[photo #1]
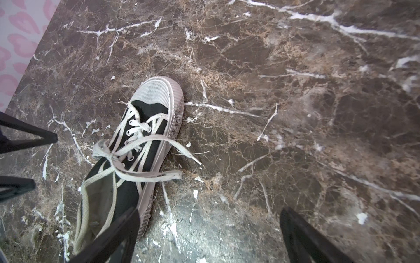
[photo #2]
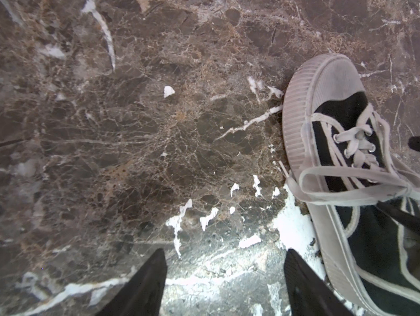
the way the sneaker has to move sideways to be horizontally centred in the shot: left.
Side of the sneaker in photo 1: left.
